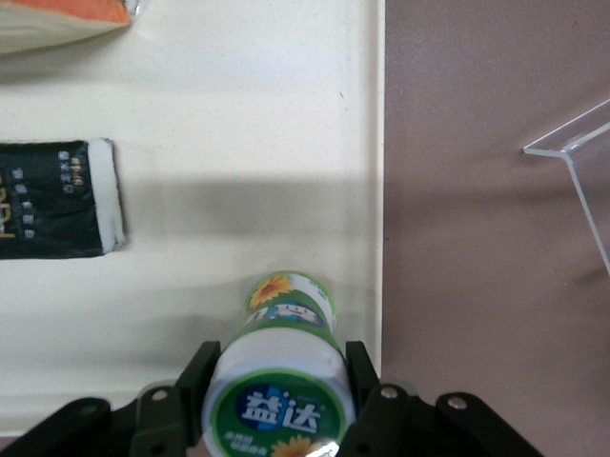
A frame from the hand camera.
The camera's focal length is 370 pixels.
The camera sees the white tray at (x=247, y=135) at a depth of 18 cm.
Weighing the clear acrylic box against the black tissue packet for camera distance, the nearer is the black tissue packet.
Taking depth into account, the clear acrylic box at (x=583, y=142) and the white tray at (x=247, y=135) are 17 cm apart.
